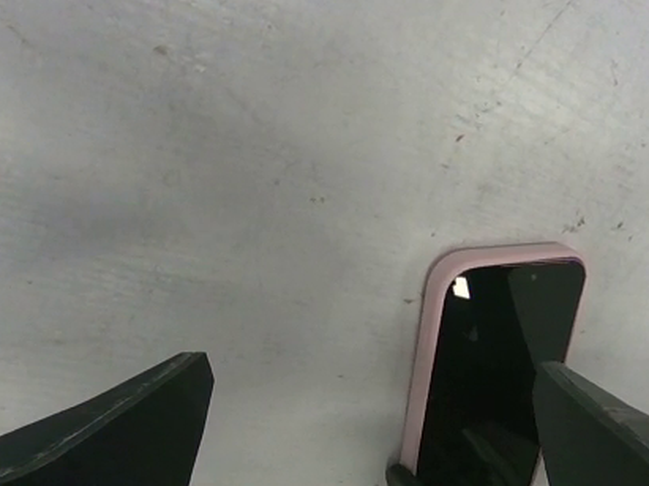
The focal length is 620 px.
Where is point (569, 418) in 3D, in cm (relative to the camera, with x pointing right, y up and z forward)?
(4.8, -3.5, 11.6)

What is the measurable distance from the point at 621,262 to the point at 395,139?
5.39 inches

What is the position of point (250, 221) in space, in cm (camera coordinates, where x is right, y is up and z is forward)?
(-2.4, 0.7, 21.1)

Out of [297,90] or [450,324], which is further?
[450,324]

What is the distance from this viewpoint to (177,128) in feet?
0.633

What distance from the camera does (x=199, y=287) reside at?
0.214 meters

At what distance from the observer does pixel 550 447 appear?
0.422 feet

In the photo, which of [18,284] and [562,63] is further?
[562,63]

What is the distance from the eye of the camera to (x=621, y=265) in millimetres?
279

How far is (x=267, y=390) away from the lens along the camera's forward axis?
237 millimetres

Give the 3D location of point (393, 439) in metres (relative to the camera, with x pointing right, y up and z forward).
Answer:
(0.031, -0.088, 0.270)

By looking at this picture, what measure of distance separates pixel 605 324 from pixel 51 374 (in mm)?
241

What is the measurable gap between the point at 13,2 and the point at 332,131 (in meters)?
0.093

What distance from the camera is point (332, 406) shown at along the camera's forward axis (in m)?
0.251

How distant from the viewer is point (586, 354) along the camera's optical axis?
0.294 m

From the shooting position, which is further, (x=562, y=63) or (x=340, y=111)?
(x=562, y=63)

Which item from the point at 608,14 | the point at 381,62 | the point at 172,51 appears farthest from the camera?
the point at 608,14

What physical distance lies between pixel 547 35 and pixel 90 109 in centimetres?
15.5

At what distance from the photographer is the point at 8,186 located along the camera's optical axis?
0.603 ft

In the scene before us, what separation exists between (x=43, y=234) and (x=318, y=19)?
10.3cm

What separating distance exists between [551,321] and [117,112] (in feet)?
0.632

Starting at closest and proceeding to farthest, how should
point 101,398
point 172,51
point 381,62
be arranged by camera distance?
1. point 101,398
2. point 172,51
3. point 381,62

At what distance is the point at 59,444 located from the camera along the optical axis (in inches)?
3.63
